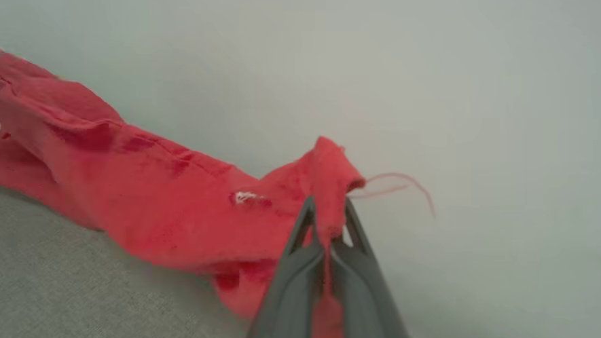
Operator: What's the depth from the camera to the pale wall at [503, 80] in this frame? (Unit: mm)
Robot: about 263 millimetres
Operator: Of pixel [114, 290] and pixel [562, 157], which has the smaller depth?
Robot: pixel [114, 290]
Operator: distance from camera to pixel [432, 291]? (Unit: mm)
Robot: about 385 millimetres
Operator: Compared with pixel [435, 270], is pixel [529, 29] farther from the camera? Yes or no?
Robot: no
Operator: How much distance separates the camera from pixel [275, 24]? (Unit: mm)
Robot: about 350 millimetres
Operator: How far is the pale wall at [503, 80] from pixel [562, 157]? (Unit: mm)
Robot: about 83 millimetres
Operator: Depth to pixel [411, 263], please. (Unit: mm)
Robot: about 384 millimetres
